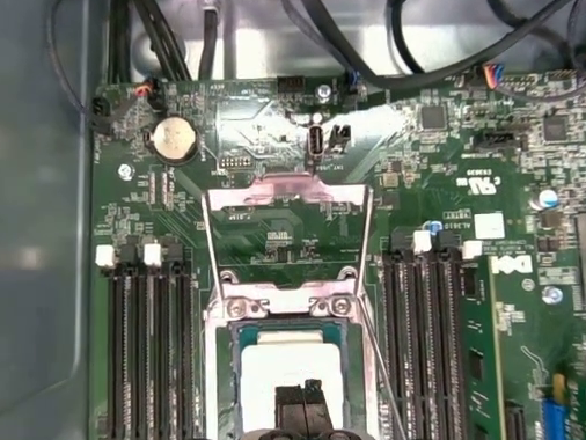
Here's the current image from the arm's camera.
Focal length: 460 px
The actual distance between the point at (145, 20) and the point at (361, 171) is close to 13.4 cm.
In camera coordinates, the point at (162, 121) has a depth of 21.1 cm.
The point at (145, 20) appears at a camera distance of 23.0 cm.
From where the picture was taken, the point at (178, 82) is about 22.0 cm away.
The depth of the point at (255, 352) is 19.7 cm.
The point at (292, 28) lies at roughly 23.9 cm from the camera.
